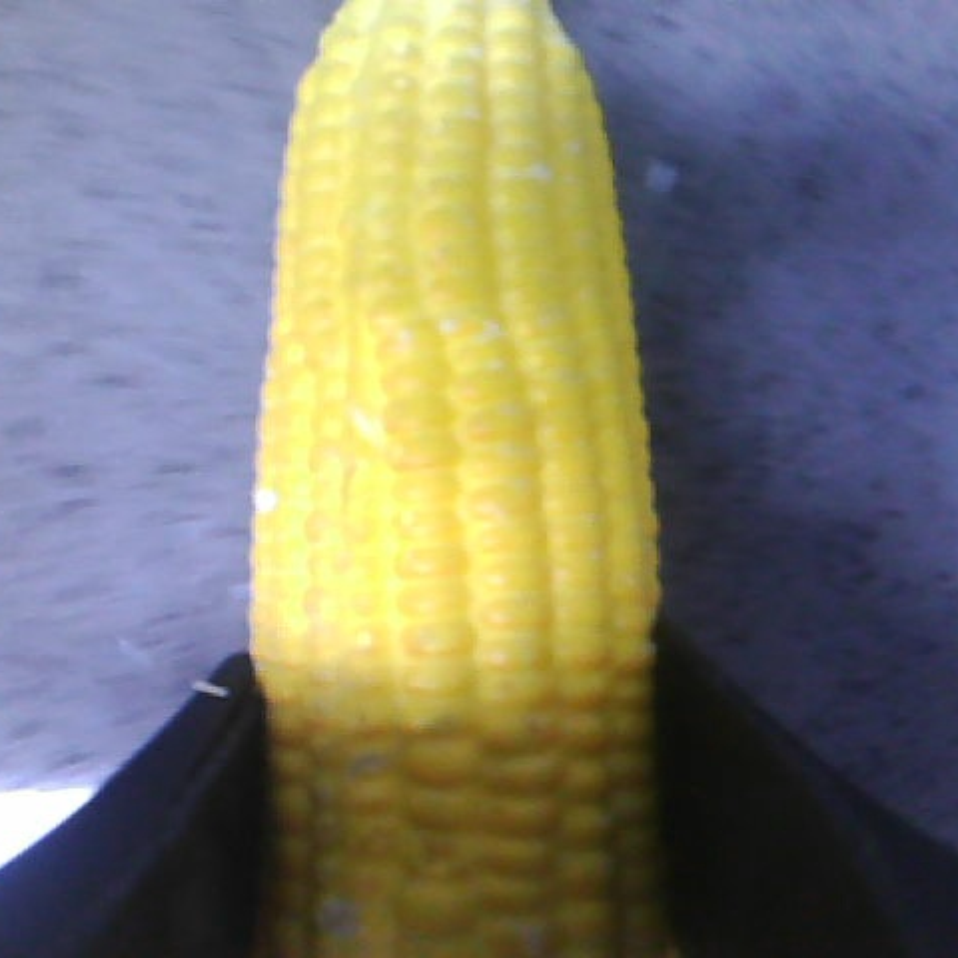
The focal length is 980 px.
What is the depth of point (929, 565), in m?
0.159
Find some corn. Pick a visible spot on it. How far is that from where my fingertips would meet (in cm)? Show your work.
Where the fingertips would meet: at (470, 725), depth: about 11.7 cm
Corn: at (452, 460), depth: about 9.1 cm
Forward = object depth - fingertip depth = 9.1 - 11.7 = -2.6 cm
Right of the fingertips: about -0.2 cm
Down from the fingertips: about -3.2 cm
Distance = sqrt(forward^2 + right^2 + down^2) = sqrt((-2.6)^2 + (-0.2)^2 + (-3.2)^2) = 4.1 cm
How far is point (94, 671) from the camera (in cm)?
15.8
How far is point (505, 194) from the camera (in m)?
0.100
